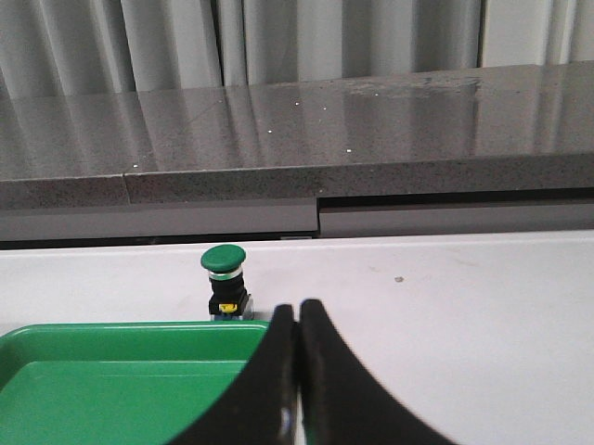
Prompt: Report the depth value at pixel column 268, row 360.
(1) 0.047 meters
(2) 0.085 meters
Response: 2

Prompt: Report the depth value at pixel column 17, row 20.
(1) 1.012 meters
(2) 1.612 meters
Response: 1

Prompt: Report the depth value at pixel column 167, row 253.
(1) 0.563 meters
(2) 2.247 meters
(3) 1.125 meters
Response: 1

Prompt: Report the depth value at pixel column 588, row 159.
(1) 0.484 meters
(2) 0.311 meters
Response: 1

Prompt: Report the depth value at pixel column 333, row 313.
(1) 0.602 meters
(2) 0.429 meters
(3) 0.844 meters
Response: 2

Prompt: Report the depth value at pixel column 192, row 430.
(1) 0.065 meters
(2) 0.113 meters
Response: 1

